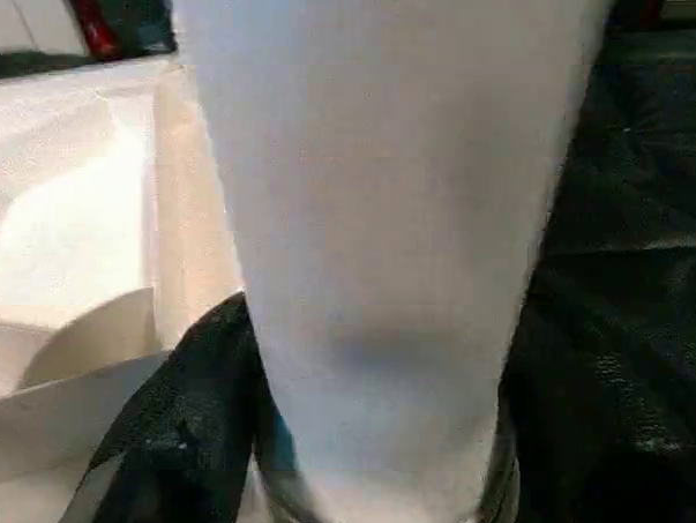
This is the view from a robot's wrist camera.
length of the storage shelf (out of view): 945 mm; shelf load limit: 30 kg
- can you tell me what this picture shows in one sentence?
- it's a blurry close-up of a big white tapered object that narrows toward the bottom, with an open white container on the left and dark, shiny, wrinkled material on both sides.
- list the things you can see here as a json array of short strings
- ["large white tapered object", "open white container", "dark wrinkled material", "small red object"]
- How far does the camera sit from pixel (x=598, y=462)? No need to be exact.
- ~62 mm.
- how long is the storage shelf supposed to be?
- the storage shelf is listed as 945 mm long.
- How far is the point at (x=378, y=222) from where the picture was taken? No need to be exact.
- ~50 mm.
